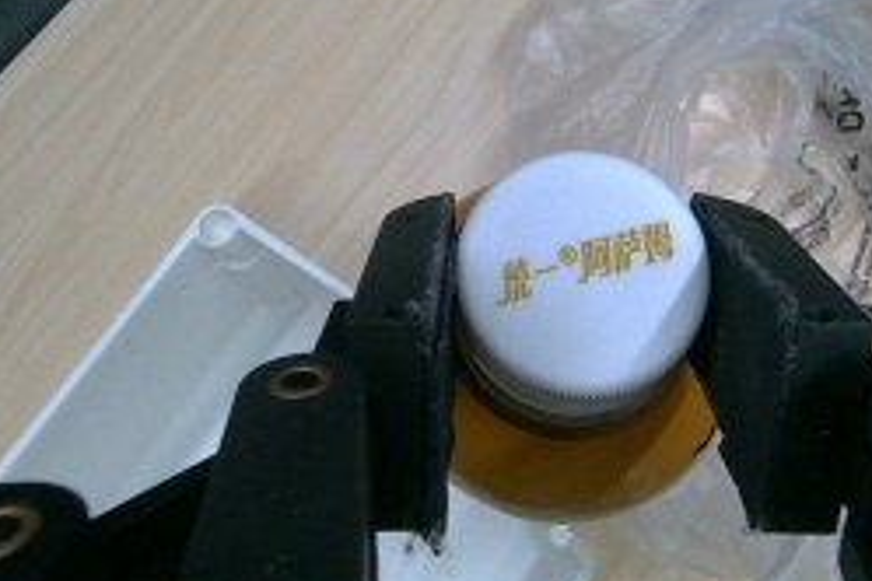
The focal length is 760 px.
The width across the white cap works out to 3.0 cm.
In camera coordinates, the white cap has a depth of 9.2 cm.
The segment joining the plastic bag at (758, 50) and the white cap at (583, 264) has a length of 31.7 cm.
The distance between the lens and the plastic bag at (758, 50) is 37.5 cm.
